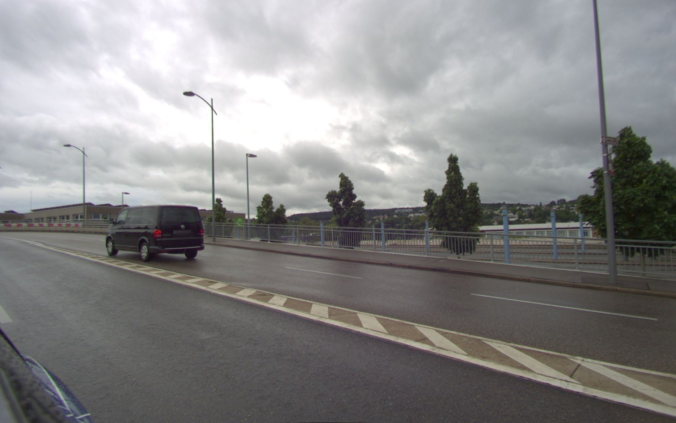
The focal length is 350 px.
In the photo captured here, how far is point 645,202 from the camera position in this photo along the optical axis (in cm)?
993

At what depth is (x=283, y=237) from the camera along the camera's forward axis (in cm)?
1955

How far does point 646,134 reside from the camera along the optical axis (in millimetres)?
10864

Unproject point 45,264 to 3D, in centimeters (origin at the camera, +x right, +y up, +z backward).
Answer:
(-908, -166, -1109)

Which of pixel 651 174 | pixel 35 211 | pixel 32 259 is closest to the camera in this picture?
pixel 651 174

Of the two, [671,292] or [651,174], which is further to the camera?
[651,174]

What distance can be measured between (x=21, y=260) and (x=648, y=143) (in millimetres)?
21010

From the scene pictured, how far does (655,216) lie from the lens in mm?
10163

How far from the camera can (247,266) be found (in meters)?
11.3

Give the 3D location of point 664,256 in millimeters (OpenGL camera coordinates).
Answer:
(9032, -1228, -9551)

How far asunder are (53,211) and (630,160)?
9256cm

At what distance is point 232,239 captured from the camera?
2301 centimetres

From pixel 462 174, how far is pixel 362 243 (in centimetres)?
513

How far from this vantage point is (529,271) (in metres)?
10.5

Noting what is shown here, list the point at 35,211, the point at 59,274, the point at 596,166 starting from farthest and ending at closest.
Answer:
1. the point at 35,211
2. the point at 596,166
3. the point at 59,274

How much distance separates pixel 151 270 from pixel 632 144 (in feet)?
48.7

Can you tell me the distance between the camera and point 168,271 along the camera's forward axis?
33.3ft

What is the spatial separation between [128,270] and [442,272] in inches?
361

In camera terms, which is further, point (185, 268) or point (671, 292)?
point (185, 268)

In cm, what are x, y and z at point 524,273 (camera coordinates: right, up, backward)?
(556, -177, -1019)

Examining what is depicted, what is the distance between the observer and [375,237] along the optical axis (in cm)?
1551

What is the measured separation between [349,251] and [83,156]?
115ft
